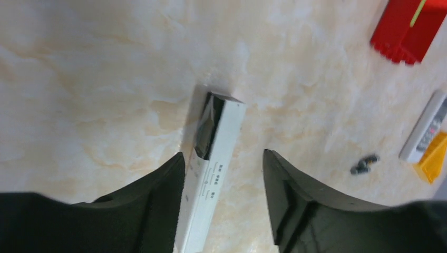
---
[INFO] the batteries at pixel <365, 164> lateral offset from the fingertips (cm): right 22
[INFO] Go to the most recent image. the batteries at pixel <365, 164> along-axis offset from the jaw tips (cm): 11
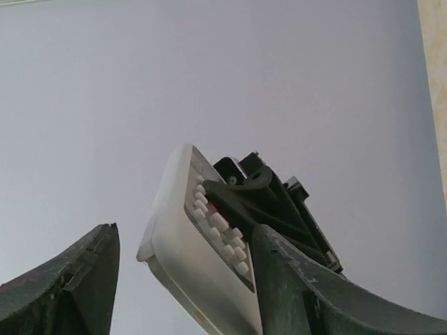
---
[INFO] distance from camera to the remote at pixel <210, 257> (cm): 14
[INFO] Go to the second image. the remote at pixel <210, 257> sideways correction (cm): right 1
